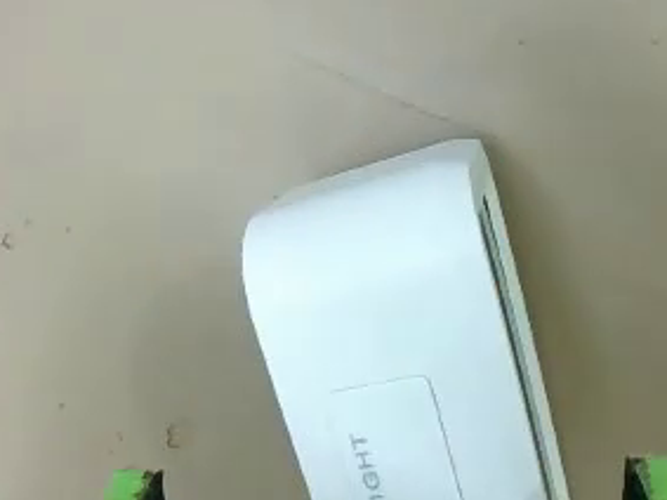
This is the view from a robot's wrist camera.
In camera coordinates, point (538, 265) has a depth of 8.7 inches.
In camera coordinates, point (243, 340) has a depth of 9.5 inches.
Measured point to point, point (27, 71) and point (524, 237) are 5.8 inches apart.
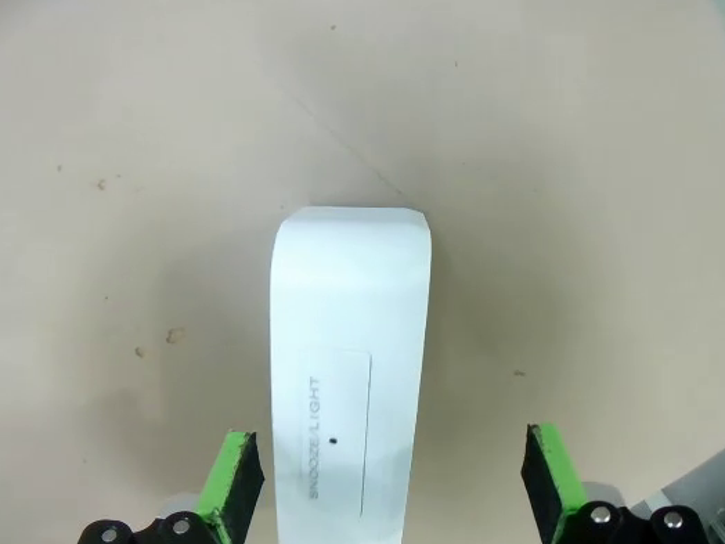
In camera coordinates, the alarm clock at pixel (345, 375) has a depth of 6.0 inches.
In camera coordinates, point (57, 404) has a depth of 9.3 inches.
Measured point to point, the alarm clock at pixel (345, 375) and point (313, 168) are 3.7 inches apart.
